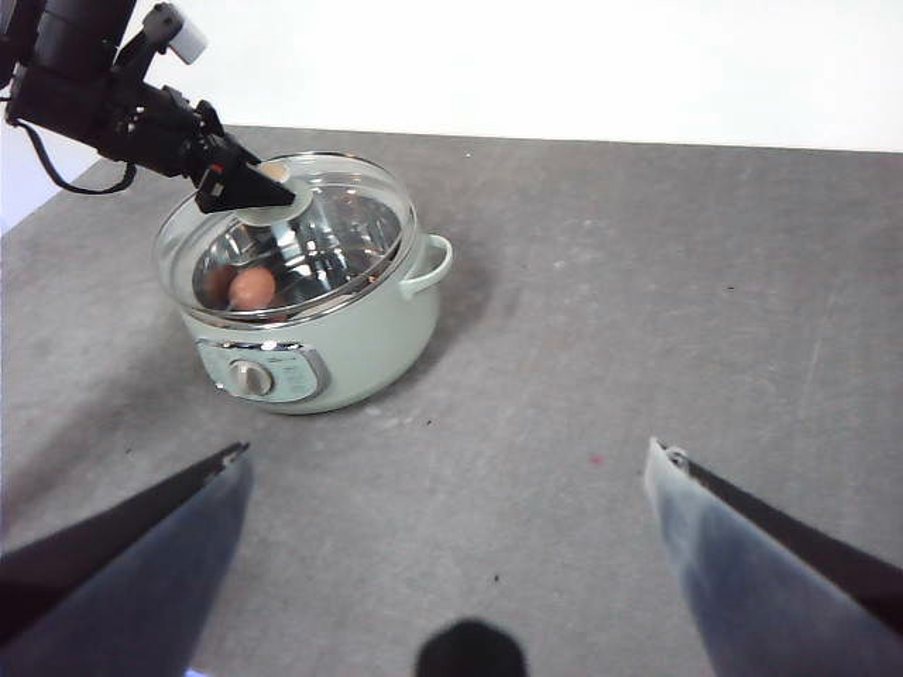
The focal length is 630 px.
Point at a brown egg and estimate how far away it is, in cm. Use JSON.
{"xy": [254, 287], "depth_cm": 64.4}
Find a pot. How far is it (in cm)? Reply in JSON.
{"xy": [319, 319], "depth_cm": 52.3}
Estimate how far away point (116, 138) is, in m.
0.46
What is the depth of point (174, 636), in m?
0.10
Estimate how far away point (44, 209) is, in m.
0.97
